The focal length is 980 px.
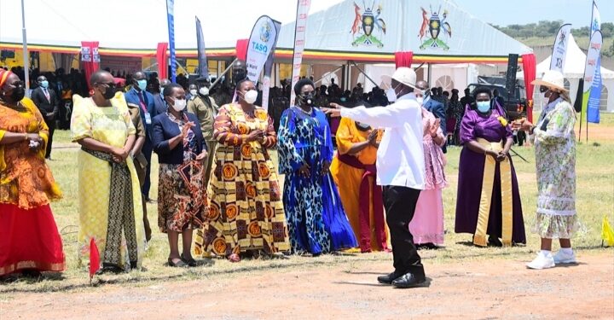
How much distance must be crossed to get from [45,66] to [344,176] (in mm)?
27228

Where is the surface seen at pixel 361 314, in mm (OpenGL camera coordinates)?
(393, -1121, -7086)

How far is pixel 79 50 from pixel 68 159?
768 centimetres

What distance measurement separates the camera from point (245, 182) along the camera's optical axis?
9.40 m

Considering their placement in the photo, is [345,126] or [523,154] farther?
[523,154]

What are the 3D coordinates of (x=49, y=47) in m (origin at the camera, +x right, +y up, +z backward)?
(-7.18, 3.14, -27.23)

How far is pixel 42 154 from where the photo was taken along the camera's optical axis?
8.36 m

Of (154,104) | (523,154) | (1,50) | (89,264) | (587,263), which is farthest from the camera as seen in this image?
(1,50)

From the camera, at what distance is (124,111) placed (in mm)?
8656

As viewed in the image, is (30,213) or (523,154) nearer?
(30,213)

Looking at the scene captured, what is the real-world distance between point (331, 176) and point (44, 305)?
3.56 meters

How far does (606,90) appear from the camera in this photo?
189 feet

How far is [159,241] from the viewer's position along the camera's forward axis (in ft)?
35.0

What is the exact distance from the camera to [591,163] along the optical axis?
22.8 m

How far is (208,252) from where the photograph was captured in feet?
31.2

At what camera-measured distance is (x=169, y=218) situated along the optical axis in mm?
9000

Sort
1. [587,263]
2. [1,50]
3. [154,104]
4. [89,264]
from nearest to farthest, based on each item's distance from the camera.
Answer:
[89,264] → [587,263] → [154,104] → [1,50]

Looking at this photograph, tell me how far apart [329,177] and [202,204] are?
4.84 feet

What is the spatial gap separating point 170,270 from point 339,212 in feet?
6.46

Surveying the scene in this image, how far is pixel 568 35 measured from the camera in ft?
80.1

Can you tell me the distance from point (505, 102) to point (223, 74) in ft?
26.5

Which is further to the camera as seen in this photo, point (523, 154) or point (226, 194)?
point (523, 154)

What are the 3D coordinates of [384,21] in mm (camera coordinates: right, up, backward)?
(1973, 3532, -24938)
